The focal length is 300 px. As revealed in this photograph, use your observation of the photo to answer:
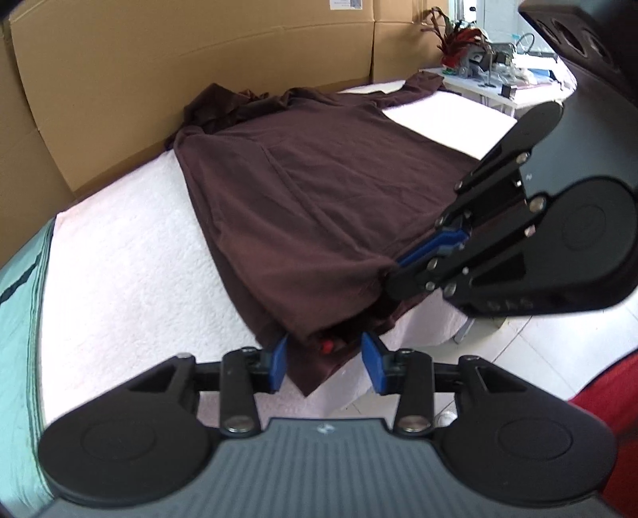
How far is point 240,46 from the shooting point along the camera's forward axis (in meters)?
0.379

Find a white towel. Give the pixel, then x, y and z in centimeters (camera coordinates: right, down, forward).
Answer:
[132, 255], at (-20.7, -1.1, 27.1)

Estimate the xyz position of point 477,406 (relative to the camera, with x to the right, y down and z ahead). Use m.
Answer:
(0.037, 0.035, 0.061)

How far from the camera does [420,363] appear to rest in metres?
0.093

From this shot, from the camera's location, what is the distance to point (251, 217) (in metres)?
0.271

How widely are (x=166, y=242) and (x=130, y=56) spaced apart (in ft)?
1.106

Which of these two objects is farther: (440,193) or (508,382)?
(440,193)

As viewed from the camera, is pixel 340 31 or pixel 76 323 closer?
pixel 76 323

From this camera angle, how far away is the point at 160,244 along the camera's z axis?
0.906 feet

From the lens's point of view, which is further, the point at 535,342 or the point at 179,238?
the point at 535,342

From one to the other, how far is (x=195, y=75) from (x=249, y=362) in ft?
1.562

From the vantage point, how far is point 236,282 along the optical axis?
0.748ft

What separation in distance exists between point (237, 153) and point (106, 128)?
253 millimetres

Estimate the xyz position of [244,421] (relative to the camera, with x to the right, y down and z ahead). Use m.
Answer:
(-0.019, 0.036, 0.061)

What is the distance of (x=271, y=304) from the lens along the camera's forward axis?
6.93 inches

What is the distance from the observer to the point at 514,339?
0.835m

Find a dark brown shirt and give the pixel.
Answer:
(319,191)

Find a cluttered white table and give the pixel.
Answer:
[499, 80]

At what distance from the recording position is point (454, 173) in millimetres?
298

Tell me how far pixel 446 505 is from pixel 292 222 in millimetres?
247
